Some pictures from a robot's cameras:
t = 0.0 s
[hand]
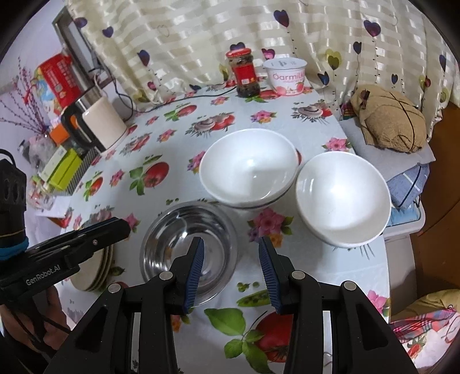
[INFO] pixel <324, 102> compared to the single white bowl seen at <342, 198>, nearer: the single white bowl seen at <342, 198>
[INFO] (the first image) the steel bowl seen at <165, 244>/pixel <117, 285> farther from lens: the steel bowl seen at <165, 244>
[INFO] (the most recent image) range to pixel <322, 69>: 354mm
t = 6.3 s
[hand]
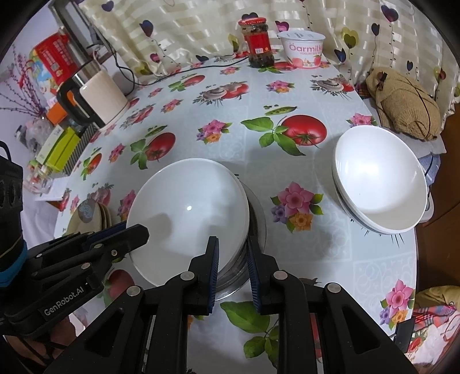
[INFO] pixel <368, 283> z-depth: 120mm
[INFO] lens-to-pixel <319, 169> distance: 191mm
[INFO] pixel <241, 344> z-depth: 129mm
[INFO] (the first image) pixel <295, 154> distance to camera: 178mm
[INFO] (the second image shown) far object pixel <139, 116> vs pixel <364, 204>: pixel <139, 116>
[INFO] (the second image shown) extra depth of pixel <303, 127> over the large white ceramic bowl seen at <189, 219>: 48mm
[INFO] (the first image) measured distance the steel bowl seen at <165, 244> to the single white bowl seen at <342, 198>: 233mm
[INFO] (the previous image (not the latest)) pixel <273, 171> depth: 213mm
